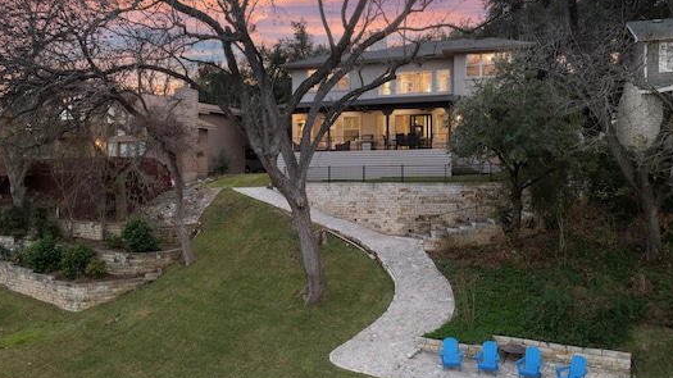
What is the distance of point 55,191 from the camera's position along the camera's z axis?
89.8ft

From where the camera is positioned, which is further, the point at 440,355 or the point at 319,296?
the point at 319,296

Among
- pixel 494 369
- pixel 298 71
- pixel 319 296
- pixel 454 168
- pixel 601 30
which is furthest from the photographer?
pixel 298 71

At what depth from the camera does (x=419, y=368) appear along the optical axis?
32.9ft

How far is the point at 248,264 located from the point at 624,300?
11216 millimetres

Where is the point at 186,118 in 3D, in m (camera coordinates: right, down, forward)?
(-9.08, -4.27, 29.90)

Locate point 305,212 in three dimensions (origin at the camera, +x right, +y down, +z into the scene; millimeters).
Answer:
(-834, 623, 13422)

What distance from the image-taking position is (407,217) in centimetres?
2110

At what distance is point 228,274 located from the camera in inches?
658

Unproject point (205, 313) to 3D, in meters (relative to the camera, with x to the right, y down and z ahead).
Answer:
(-3.76, 3.57, 14.17)

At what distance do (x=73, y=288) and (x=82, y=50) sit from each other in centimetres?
1097

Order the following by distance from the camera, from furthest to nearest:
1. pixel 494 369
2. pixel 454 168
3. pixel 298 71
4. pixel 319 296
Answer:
pixel 298 71, pixel 454 168, pixel 319 296, pixel 494 369

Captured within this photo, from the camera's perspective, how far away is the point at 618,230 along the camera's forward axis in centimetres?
1556

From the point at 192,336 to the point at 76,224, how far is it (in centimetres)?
1497

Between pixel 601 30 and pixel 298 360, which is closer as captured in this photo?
pixel 298 360

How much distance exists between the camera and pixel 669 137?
1278 centimetres

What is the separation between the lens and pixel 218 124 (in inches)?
1477

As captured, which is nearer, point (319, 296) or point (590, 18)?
point (319, 296)

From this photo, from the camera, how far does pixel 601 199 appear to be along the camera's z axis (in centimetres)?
1652

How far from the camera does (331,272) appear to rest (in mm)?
15763

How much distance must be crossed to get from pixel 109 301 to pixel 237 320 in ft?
23.6

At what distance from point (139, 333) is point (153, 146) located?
8.23m

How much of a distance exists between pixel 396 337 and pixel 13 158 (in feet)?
73.0
